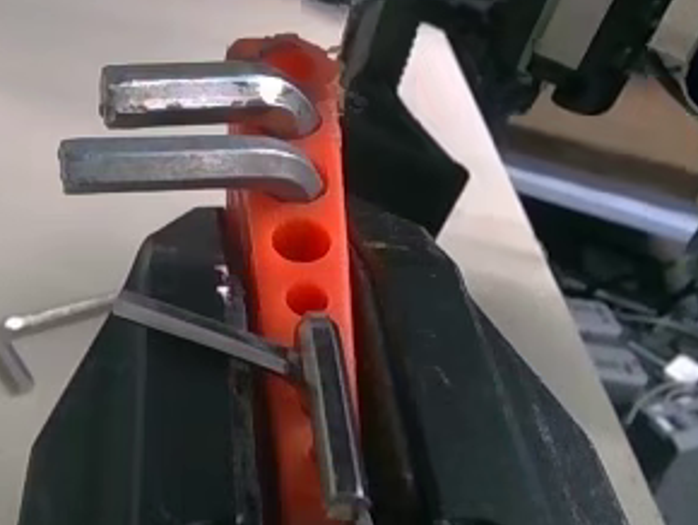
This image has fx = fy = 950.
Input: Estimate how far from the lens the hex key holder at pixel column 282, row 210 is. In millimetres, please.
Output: 79 mm
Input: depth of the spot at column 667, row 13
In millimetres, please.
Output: 172 mm
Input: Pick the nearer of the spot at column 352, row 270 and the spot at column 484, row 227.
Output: the spot at column 352, row 270
